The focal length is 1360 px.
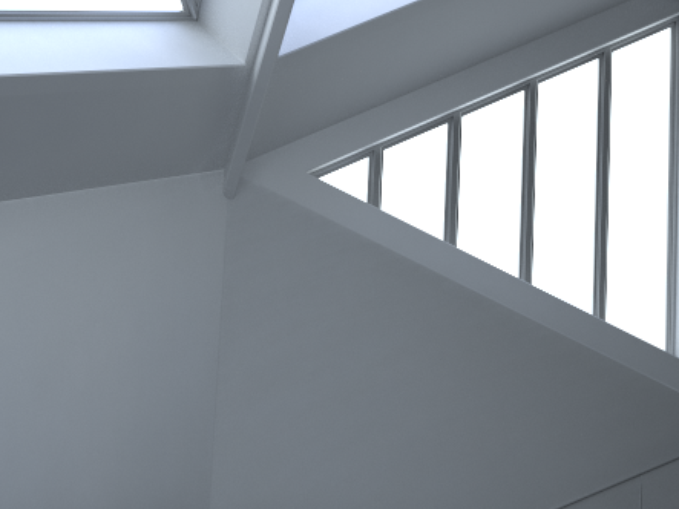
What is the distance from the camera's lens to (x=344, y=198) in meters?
20.7

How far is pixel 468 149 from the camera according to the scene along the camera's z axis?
22.1 metres

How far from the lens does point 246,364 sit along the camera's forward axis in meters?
19.9

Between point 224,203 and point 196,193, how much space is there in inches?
27.2

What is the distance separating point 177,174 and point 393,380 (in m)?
4.54

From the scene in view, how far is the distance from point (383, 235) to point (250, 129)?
9.72 feet

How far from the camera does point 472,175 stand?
2208 cm

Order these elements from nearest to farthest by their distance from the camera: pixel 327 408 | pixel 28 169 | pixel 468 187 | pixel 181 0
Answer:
pixel 28 169 → pixel 181 0 → pixel 327 408 → pixel 468 187

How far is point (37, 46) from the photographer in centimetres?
1556

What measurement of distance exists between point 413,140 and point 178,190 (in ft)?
14.7

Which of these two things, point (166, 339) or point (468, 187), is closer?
point (166, 339)

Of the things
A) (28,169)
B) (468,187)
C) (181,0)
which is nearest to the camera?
(28,169)

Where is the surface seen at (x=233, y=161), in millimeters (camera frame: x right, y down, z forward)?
(-1523, -1330, 19552)

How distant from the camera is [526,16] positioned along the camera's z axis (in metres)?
21.4

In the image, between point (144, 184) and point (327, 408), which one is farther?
point (327, 408)

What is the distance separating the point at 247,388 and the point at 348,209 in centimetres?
315

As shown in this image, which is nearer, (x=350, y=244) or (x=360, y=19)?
(x=360, y=19)

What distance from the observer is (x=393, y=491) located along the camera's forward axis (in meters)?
20.2

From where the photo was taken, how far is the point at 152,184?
61.3ft

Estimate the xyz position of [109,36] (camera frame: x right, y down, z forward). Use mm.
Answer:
(-2856, -2717, 16825)

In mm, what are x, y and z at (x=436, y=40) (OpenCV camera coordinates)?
(1402, -3155, 20571)

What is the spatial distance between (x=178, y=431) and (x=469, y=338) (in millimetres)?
4878

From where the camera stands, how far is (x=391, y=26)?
19.7 meters
